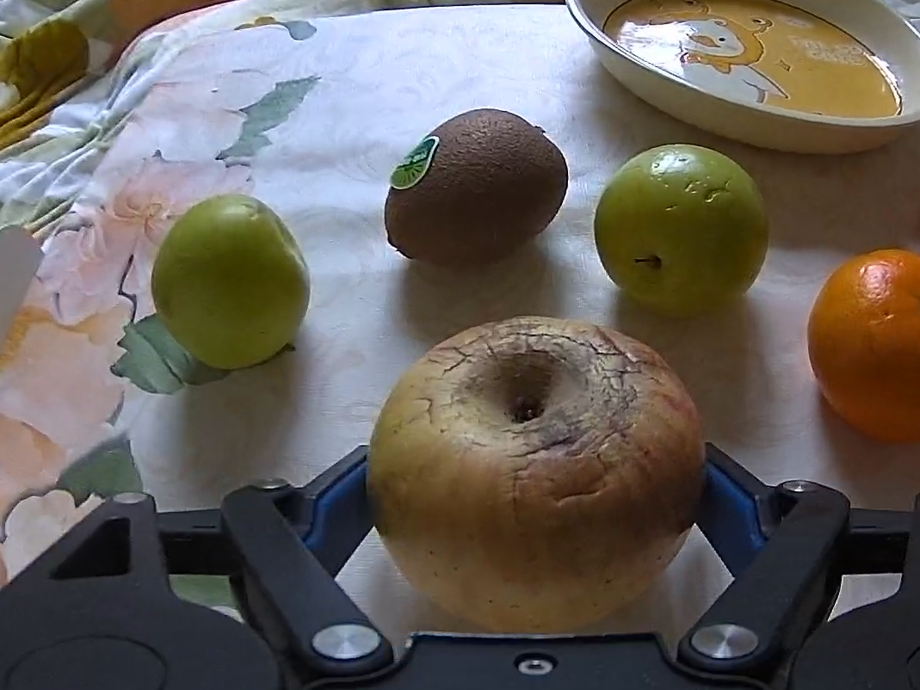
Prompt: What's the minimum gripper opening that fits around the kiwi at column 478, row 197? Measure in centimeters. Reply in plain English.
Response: Side to side, the width of the kiwi at column 478, row 197 is about 6.1 cm.

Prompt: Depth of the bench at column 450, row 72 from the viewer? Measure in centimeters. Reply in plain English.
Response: From the viewpoint of this photo, the bench at column 450, row 72 is 29.3 cm away.

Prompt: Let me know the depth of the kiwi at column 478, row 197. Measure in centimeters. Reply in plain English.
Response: In camera coordinates, the kiwi at column 478, row 197 has a depth of 19.1 cm.

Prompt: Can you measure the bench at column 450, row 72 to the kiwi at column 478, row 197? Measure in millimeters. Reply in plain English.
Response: Straight-line distance, the bench at column 450, row 72 to the kiwi at column 478, row 197: 132 mm.

